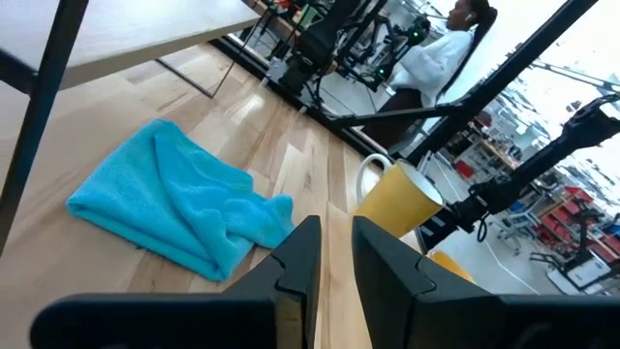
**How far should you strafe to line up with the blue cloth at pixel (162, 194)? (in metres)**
That's 0.144 m to the left.

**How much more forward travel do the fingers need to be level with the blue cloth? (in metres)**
Approx. 0.159 m.

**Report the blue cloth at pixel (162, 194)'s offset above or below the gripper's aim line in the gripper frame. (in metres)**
Go 0.054 m down.

